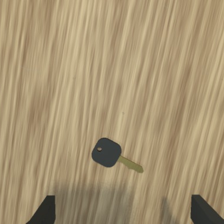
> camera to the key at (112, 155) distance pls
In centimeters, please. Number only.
21.1
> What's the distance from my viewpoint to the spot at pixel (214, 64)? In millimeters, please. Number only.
202
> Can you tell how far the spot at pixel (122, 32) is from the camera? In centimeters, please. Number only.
19.7
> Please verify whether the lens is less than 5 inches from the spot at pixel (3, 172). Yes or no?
no
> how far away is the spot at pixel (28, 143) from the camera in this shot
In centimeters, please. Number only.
21.3
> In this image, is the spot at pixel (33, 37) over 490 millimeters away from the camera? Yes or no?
no
